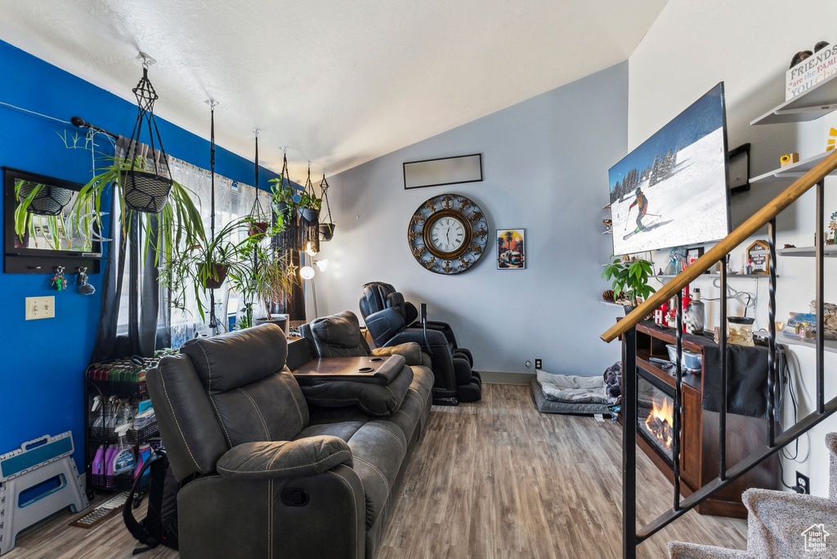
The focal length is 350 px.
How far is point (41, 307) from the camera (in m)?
1.90
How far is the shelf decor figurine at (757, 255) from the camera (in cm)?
187.1
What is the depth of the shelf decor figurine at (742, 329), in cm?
184.2
